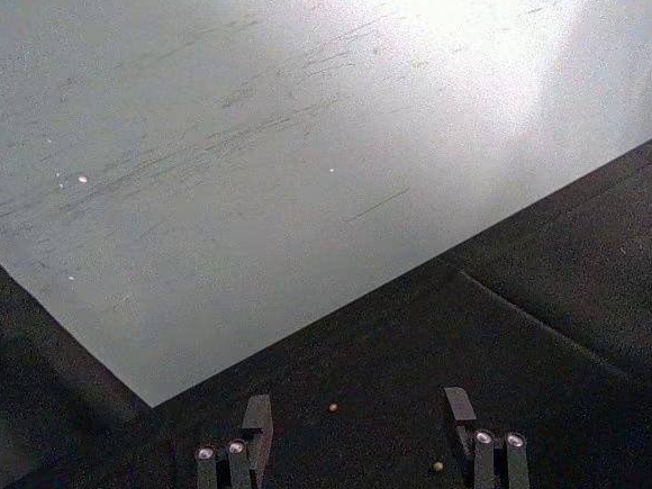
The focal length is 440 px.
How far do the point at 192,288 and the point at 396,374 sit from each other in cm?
44.4

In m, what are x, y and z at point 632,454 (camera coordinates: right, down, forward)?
(0.167, 0.115, 0.238)

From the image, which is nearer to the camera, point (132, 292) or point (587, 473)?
point (587, 473)

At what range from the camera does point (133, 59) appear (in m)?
0.567

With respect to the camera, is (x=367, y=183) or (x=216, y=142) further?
(x=367, y=183)

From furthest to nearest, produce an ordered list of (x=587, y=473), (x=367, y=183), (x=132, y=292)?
(x=367, y=183), (x=132, y=292), (x=587, y=473)

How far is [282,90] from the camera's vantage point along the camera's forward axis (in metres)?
0.634

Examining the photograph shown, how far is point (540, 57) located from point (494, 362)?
642 millimetres

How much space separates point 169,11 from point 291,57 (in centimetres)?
16.7

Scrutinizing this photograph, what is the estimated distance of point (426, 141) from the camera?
2.394ft

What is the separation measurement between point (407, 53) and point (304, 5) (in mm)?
173

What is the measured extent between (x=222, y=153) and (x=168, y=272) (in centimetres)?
19.7

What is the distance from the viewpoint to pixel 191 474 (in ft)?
1.071

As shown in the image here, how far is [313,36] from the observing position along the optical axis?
0.622 m

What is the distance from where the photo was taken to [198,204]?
0.653 meters

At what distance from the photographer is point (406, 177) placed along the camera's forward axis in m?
0.741

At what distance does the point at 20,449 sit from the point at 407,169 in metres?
0.655

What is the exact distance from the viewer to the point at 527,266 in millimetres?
379

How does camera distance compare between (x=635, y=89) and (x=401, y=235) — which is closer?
(x=401, y=235)

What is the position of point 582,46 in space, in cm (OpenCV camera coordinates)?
(45.8, -35.3, 76.0)

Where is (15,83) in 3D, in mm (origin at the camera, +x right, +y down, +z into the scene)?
(-378, -196, 541)

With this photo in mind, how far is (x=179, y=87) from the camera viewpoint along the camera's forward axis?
0.593 m

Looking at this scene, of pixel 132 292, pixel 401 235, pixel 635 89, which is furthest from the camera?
pixel 635 89
